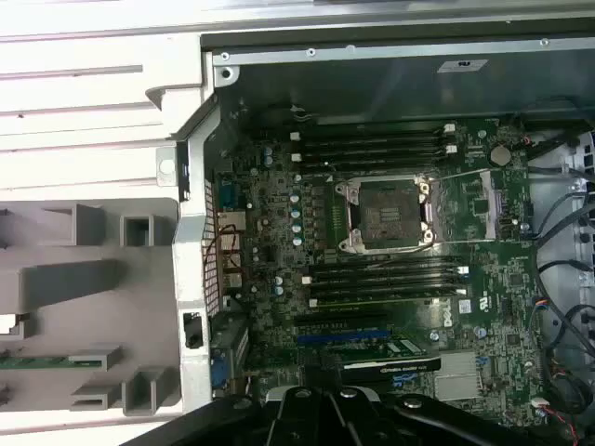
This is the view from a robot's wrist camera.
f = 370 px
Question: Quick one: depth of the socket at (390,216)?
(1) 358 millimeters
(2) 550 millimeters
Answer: (1)

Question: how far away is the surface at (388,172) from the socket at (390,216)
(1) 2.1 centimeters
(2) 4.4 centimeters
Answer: (2)

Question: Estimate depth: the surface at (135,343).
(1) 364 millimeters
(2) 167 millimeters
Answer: (1)

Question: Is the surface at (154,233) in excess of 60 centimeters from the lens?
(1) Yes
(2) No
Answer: (2)

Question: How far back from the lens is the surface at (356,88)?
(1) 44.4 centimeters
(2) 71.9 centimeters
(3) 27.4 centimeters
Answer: (3)

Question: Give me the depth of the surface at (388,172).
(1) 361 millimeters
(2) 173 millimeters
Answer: (1)

